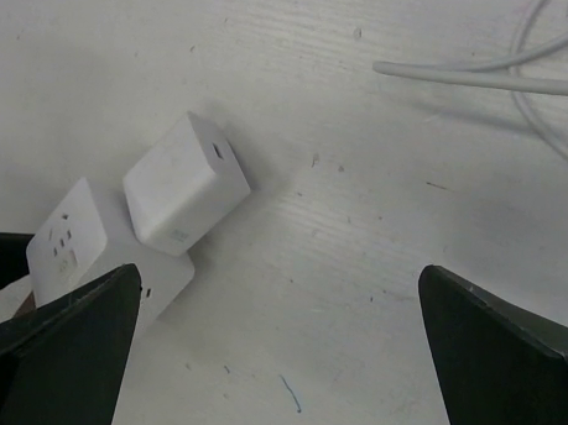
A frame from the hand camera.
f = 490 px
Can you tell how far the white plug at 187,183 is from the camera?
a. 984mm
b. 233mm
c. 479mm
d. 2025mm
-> b.
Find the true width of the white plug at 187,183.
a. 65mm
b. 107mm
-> a.
